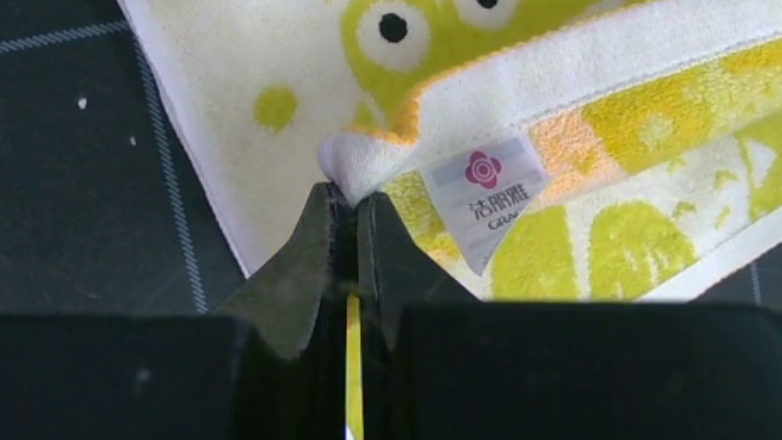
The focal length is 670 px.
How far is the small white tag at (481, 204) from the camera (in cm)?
16.9
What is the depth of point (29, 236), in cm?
19.1
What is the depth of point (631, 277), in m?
0.24
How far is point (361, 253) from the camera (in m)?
0.11
